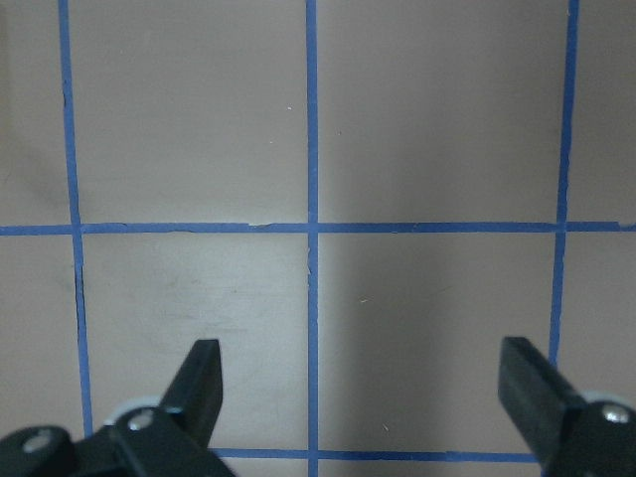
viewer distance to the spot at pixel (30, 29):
45 centimeters
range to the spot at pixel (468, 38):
43 centimeters
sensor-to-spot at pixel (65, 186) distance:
47 centimeters
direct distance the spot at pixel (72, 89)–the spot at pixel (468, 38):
39 centimeters
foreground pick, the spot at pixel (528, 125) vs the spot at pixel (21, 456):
The spot at pixel (21, 456)
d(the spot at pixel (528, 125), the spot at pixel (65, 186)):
46 centimeters
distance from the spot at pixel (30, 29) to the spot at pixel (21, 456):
50 centimeters
